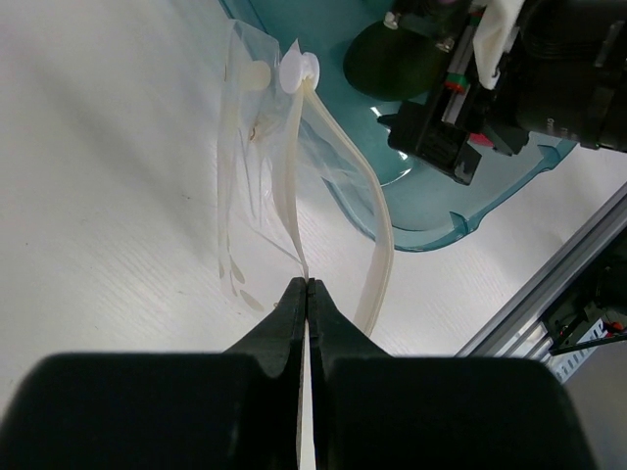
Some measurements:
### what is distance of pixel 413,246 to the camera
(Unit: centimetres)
Depth: 27.6 cm.

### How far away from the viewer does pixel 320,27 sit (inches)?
About 11.7 in from the camera.

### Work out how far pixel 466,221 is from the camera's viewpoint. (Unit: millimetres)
284 mm or so.

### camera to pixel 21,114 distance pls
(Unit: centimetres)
That's 24.6 cm.

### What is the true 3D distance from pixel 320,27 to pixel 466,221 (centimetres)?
Best guess: 18.7 cm.

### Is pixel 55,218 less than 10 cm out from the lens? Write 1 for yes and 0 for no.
0

